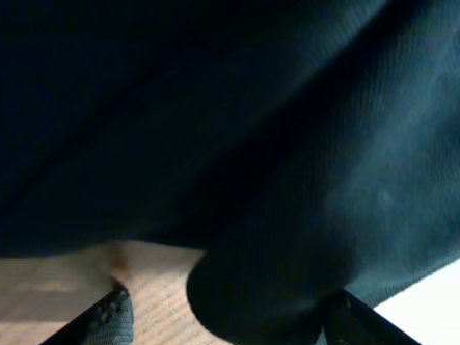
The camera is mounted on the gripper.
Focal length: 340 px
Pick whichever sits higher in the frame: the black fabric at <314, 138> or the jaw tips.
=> the black fabric at <314, 138>
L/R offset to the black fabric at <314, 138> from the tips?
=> 2.0 centimetres right
